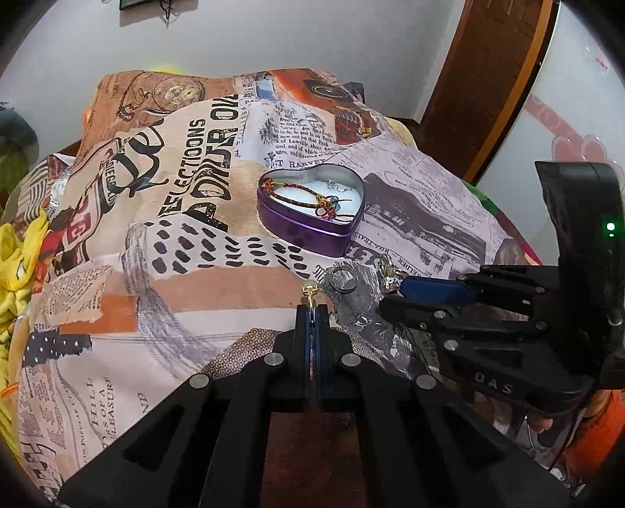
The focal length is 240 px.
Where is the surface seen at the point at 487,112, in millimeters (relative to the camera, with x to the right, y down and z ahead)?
(1283, -1025, 1189)

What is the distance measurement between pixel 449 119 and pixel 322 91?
1593mm

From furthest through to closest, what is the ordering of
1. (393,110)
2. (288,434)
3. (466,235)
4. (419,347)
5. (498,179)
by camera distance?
(393,110)
(498,179)
(466,235)
(419,347)
(288,434)

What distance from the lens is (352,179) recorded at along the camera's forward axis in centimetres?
23.0

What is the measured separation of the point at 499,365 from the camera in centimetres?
6.9

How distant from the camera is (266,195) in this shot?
0.191m

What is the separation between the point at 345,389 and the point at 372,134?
41.5 centimetres

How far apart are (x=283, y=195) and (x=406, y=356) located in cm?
16.6

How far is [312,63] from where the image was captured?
114.5 centimetres

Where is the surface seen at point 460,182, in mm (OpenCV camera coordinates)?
(245, -115, 331)

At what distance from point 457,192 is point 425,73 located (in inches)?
78.04

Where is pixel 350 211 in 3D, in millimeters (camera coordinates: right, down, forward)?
(31, -32, 192)

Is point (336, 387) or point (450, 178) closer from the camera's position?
point (336, 387)

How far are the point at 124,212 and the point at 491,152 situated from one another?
1.358 m

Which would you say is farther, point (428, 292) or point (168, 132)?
point (168, 132)

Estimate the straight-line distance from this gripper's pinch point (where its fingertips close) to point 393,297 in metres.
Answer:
0.057

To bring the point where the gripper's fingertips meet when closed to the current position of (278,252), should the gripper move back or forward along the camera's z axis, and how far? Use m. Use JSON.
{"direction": "forward", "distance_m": 0.057}

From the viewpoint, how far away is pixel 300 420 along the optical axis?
0.310 ft

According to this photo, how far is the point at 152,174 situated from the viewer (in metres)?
0.208

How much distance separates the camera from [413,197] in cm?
26.3

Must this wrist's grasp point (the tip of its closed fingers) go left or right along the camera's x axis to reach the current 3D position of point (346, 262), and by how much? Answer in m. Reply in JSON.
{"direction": "right", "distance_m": 0.028}

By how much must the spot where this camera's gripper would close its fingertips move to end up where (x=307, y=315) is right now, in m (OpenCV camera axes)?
(-0.003, -0.005, -0.021)

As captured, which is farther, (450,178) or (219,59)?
(219,59)

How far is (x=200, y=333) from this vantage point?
0.107m

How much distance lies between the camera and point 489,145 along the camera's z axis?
2.810 ft

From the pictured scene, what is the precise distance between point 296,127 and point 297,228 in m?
0.201

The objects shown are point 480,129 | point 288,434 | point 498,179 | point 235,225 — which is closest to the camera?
point 288,434
